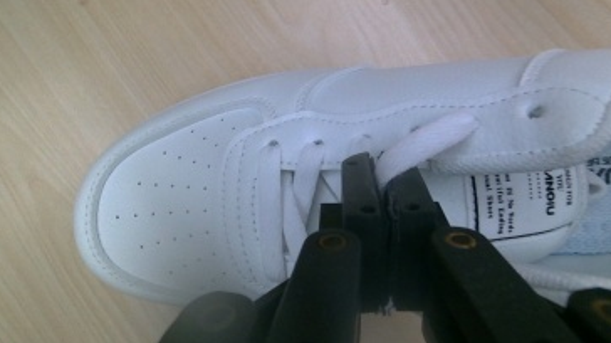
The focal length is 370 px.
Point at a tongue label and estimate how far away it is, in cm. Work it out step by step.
Position in the image: (527, 204)
Endpoints: (472, 208), (581, 200)
Size in pixels = √((581 − 472)² + (208 − 200)²) = 109 px
Physical size ≈ 3.5 cm
Distance = focal length × physical size / size in pixels = 370 × 3.5 / 109 = 11.9 cm
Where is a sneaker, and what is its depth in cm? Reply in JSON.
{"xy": [244, 174], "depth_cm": 11.7}
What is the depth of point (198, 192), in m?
0.134
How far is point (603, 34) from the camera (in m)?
0.188
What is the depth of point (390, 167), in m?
0.095
